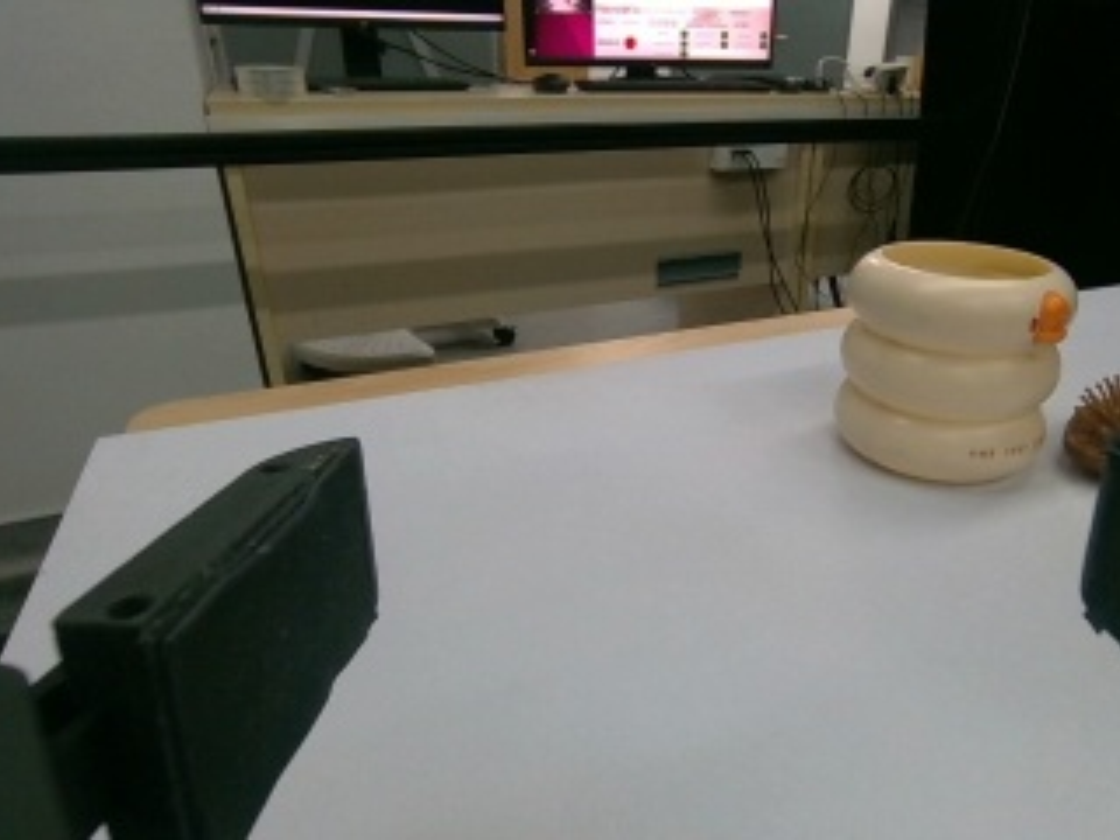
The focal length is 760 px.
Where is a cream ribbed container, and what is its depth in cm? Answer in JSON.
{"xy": [967, 306], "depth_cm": 32.5}
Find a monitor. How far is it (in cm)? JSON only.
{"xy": [635, 36], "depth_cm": 174.8}
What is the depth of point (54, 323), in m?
1.22
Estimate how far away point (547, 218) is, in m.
1.52
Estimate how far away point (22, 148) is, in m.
0.88
